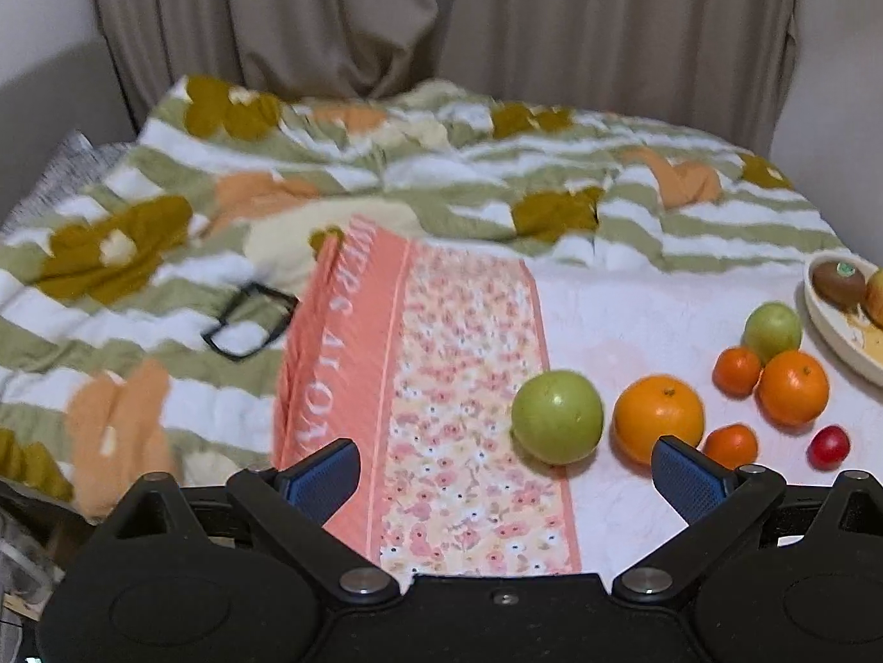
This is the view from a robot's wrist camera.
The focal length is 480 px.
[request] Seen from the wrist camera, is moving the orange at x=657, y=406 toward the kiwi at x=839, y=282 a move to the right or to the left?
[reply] right
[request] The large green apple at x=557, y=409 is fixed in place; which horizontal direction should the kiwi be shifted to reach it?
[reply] left
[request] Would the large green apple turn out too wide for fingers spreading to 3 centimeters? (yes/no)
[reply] yes
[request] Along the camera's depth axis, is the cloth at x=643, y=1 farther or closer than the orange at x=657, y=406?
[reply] farther
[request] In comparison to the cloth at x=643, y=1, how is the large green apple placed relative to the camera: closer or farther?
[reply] closer
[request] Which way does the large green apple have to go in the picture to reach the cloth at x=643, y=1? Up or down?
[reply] up
